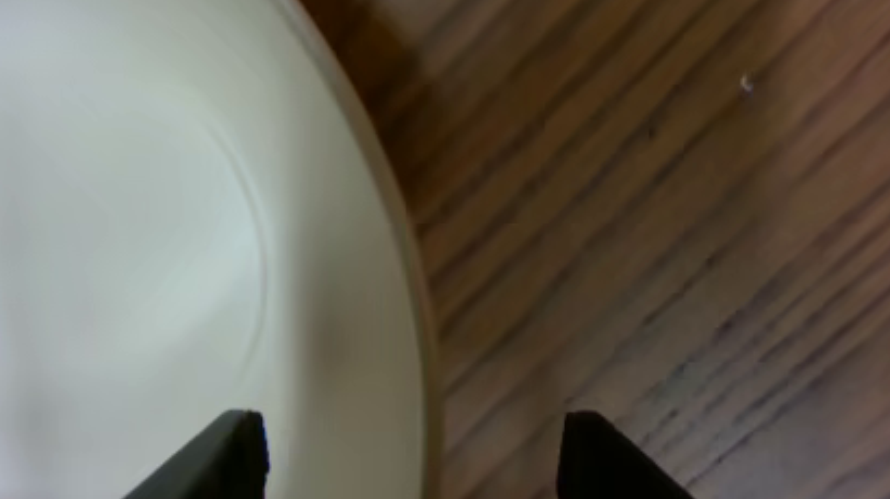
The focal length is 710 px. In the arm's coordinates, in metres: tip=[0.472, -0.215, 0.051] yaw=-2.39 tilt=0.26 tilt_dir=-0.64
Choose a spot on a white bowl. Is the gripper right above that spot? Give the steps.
White bowl: pixel (66, 248)
Spot straight below the gripper: (411, 327)
Error right in the picture ≈ -0.074 m
Error up in the picture ≈ 0.013 m
Picture right, in the arm's axes = (cos(yaw), sin(yaw)) = (cos(-2.39), sin(-2.39)) = (-0.731, -0.683)
Picture up, in the arm's axes = (-sin(yaw), cos(yaw)) = (0.683, -0.731)
Move = error right * picture right + error up * picture up = -0.074 * (-0.731, -0.683) + 0.013 * (0.683, -0.731) = (0.063, 0.041) m
Target = tip + move = (0.472, -0.215) + (0.063, 0.041) = (0.535, -0.174) m
Distance to move = sqrt(0.063^2 + 0.041^2) = 0.075 m
Lined up (within 0.02 m)? 0.075 >= 0.02, so no
